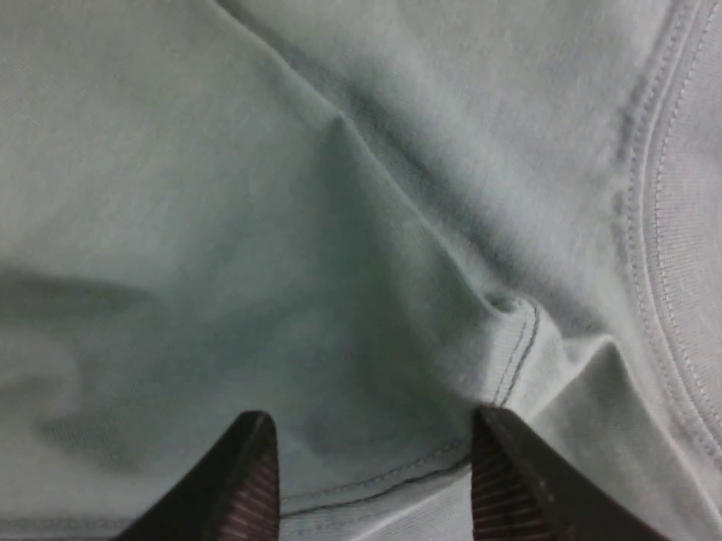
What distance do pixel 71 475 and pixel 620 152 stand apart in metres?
0.145

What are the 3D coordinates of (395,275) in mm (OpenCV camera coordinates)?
(7, 1, 141)

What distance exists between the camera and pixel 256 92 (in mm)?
151

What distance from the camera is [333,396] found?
0.153 metres

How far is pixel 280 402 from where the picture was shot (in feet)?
0.508

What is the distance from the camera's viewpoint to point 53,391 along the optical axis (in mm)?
154

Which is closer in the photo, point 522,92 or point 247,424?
point 247,424

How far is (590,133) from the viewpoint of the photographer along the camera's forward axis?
157 mm

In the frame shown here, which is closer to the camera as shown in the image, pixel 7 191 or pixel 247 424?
pixel 247 424

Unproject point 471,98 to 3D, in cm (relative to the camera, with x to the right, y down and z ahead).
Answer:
(2.5, -3.9, 15.4)

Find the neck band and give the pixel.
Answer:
(687, 249)

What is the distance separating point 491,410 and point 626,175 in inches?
2.98

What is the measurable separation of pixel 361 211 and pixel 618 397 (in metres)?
0.072

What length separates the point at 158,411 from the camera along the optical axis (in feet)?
0.509

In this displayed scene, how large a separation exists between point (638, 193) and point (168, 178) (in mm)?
107

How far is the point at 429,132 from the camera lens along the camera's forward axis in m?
0.155

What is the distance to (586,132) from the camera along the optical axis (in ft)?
0.514
